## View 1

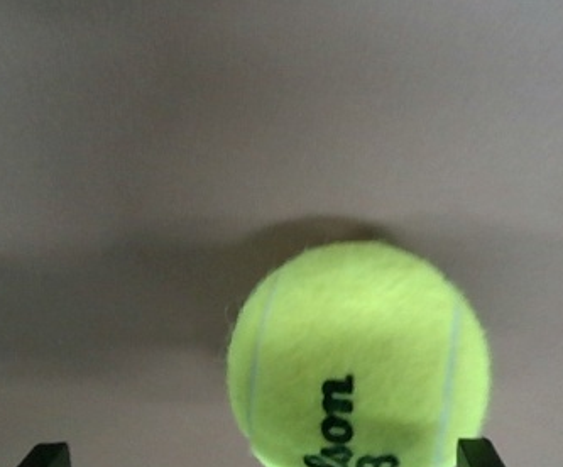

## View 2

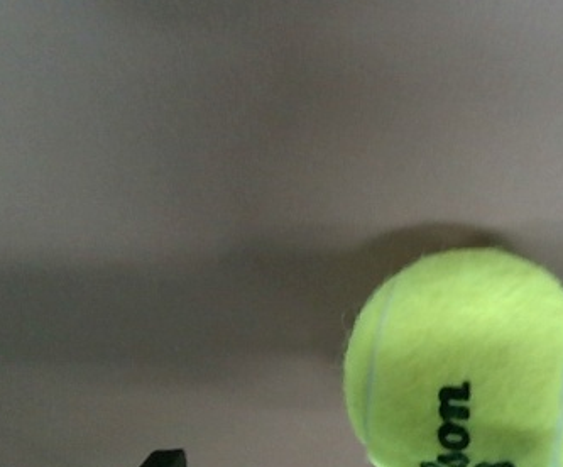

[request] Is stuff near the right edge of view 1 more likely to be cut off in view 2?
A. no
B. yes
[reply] B.
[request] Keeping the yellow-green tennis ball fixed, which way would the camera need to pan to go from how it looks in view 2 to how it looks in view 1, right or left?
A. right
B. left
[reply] A.
